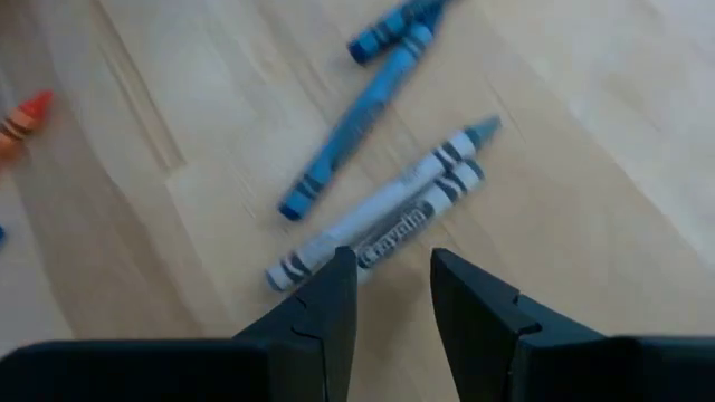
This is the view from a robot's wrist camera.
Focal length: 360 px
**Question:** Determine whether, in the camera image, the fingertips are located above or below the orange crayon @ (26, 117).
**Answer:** In the camera image, the fingertips are below the orange crayon @ (26, 117).

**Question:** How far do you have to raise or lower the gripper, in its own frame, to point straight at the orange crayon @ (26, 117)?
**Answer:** The gripper should go 36 millimetres up.

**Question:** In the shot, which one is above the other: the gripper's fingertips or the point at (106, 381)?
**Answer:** In the shot, the gripper's fingertips are above the point at (106, 381).

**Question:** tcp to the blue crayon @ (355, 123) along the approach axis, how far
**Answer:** Around 30 millimetres forward.

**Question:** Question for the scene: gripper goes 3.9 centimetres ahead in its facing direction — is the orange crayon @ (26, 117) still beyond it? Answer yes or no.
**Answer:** Yes

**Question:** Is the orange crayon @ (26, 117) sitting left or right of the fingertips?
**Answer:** Left!

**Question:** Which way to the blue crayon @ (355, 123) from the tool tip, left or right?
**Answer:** I'd say left.

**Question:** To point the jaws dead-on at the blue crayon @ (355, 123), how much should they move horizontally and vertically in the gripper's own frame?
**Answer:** It's 14 millimetres left and 37 millimetres up in the gripper's frame.

